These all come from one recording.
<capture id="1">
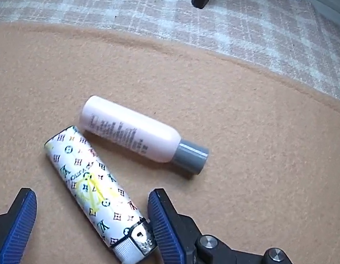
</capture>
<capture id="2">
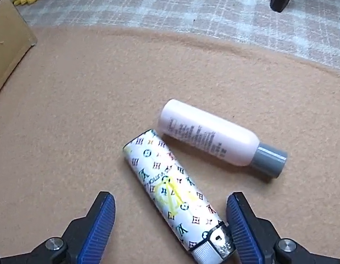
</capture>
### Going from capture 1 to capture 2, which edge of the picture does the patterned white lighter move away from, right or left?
left

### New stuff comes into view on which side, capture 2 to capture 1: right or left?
right

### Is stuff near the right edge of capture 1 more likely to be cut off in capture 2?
yes

